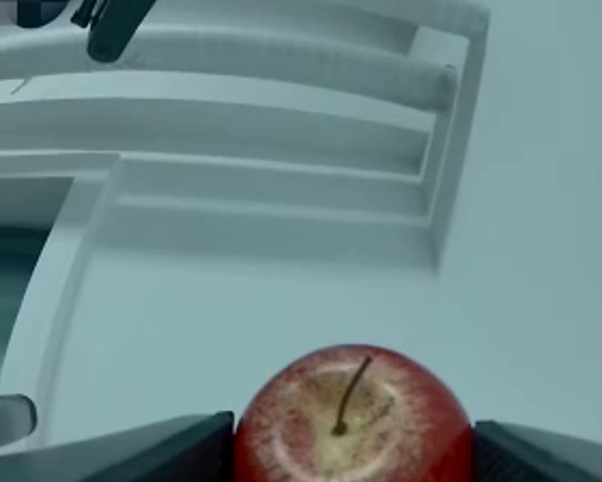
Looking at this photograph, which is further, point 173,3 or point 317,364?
point 173,3

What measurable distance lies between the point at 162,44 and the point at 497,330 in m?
0.991

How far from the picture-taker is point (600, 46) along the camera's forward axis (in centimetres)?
30.5

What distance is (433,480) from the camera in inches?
2.37

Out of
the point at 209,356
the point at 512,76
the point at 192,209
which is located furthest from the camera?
the point at 192,209

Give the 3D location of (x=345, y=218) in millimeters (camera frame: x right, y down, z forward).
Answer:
(119, -62, 878)

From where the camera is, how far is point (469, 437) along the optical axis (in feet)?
0.230

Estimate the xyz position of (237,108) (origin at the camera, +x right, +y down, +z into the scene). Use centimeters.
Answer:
(-18.4, -37.2, 89.5)

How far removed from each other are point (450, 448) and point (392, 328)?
0.703m

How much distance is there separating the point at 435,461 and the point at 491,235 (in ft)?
2.064

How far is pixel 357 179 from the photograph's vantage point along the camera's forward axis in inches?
37.51

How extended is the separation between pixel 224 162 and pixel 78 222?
423 mm

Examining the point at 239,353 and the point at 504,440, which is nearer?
the point at 504,440

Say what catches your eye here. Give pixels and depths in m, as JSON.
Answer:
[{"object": "apple", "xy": [353, 461], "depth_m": 0.064}]

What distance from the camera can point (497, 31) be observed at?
0.568m

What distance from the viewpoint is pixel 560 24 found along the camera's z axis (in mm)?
381

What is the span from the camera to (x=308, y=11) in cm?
130.5

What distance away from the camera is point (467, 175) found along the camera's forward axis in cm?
68.8
